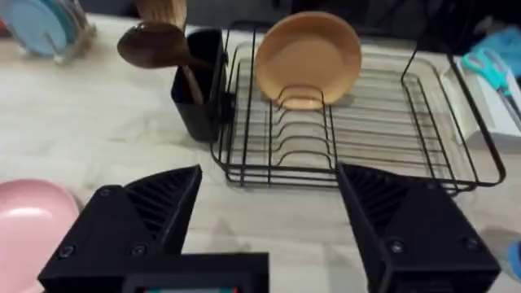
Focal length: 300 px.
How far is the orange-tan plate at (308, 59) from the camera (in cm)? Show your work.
Actual size ≈ 17.3 cm
Edge pixels: (256, 60), (361, 60)
Apparent size = 361 − 256 = 105 px
Depth = focal length × actual size / apparent size = 300 × 17.3 / 105 = 49.4 cm
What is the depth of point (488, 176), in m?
0.504
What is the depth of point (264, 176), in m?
0.466
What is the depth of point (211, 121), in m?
0.417
